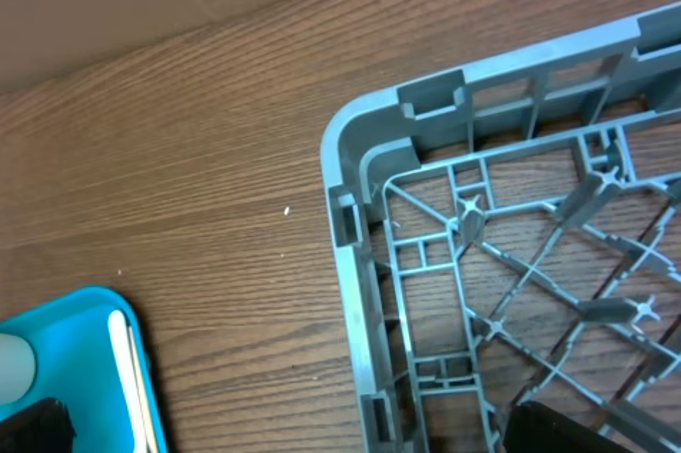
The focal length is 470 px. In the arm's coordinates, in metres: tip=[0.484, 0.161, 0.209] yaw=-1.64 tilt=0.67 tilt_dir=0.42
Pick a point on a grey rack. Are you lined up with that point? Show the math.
Grey rack: pixel (668, 55)
Where the gripper would land if it went straight down: (381, 373)
Gap right in the picture: about 0.118 m
Gap up in the picture: about 0.131 m
Picture right, in the arm's axes = (cos(yaw), sin(yaw)) = (cos(-1.64), sin(-1.64)) = (-0.069, -0.998)
Picture up, in the arm's axes = (-sin(yaw), cos(yaw)) = (0.998, -0.069)
Move = gap right * picture right + gap up * picture up = 0.118 * (-0.069, -0.998) + 0.131 * (0.998, -0.069) = (0.123, -0.127) m
Target = tip + move = (0.484, 0.161) + (0.123, -0.127) = (0.607, 0.034) m
Length of the move = sqrt(0.123^2 + (-0.127)^2) = 0.177 m
Lined up (within 0.02 m)? 0.177 >= 0.02, so no
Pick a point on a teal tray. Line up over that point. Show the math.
Teal tray: pixel (65, 326)
Where the gripper would land if it went straight down: (381, 373)
Gap right in the picture: about -0.284 m
Gap up in the picture: about 0.016 m
Picture right, in the arm's axes = (cos(yaw), sin(yaw)) = (cos(-1.64), sin(-1.64)) = (-0.069, -0.998)
Picture up, in the arm's axes = (-sin(yaw), cos(yaw)) = (0.998, -0.069)
Move = gap right * picture right + gap up * picture up = -0.284 * (-0.069, -0.998) + 0.016 * (0.998, -0.069) = (0.036, 0.282) m
Target = tip + move = (0.484, 0.161) + (0.036, 0.282) = (0.520, 0.443) m
Length of the move = sqrt(0.036^2 + 0.282^2) = 0.284 m
Lined up already (within 0.02 m)? 0.284 >= 0.02, so no
